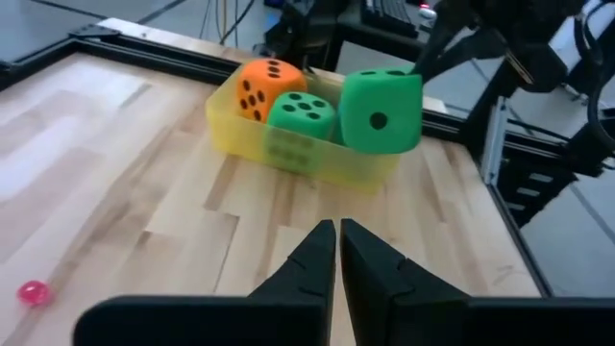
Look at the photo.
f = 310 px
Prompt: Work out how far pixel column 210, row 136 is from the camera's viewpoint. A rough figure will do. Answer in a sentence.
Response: Pixel column 210, row 136 has a depth from the camera of 41 cm.

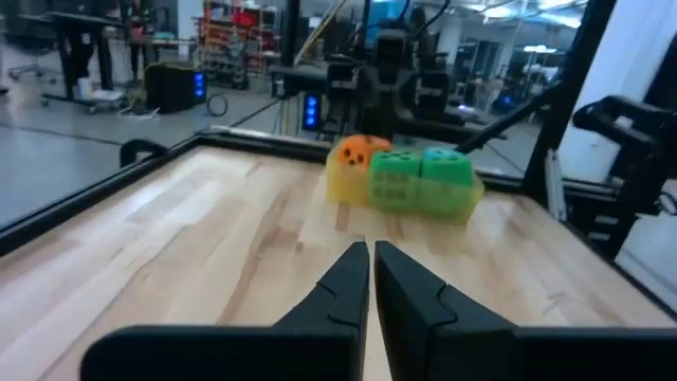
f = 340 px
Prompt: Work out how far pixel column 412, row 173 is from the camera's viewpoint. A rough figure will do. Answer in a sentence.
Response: Pixel column 412, row 173 has a depth from the camera of 54 cm.

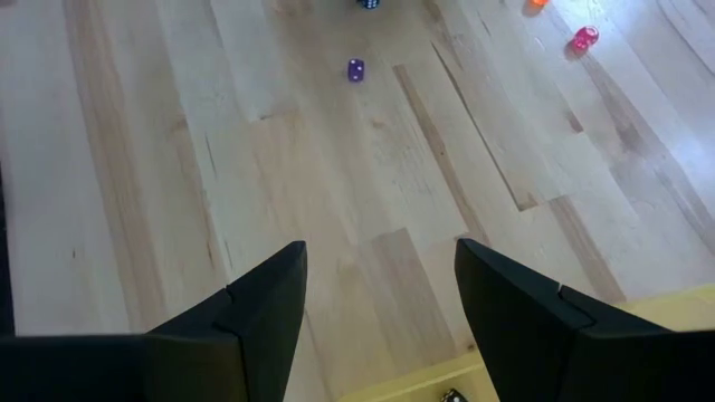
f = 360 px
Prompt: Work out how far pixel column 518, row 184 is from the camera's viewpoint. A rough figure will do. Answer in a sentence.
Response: Pixel column 518, row 184 has a depth from the camera of 29 cm.

